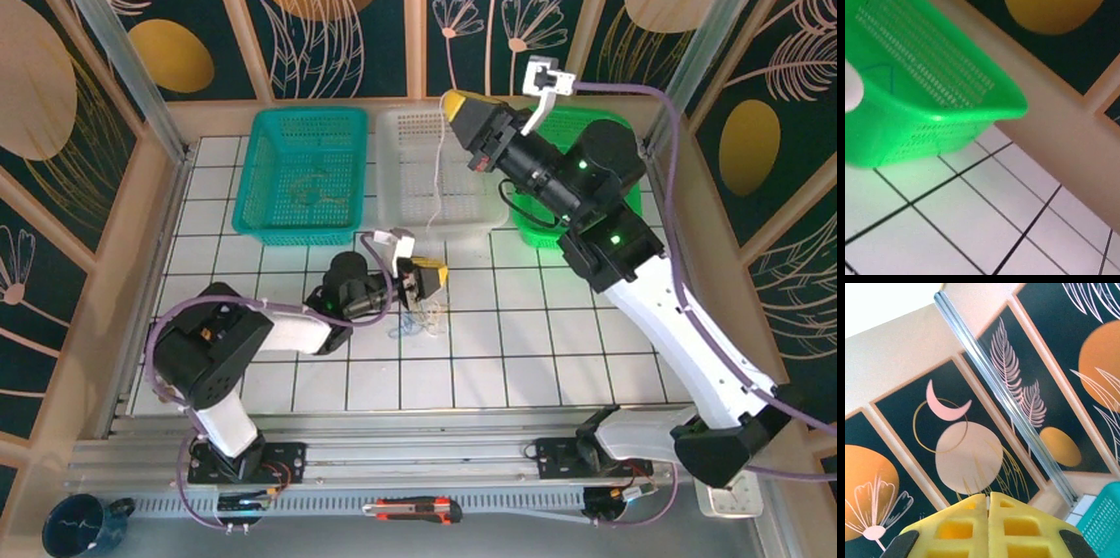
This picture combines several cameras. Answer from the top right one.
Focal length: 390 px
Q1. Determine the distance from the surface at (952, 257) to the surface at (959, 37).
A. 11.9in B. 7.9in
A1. A. 11.9in

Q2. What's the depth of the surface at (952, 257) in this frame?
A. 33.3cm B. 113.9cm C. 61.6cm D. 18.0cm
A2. A. 33.3cm

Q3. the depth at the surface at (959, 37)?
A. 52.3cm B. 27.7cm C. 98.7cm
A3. A. 52.3cm

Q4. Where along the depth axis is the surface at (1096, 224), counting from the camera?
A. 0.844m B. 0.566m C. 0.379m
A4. B. 0.566m

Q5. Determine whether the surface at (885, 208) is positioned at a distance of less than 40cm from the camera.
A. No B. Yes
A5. B. Yes

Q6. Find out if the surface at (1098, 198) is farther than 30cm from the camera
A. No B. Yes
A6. B. Yes

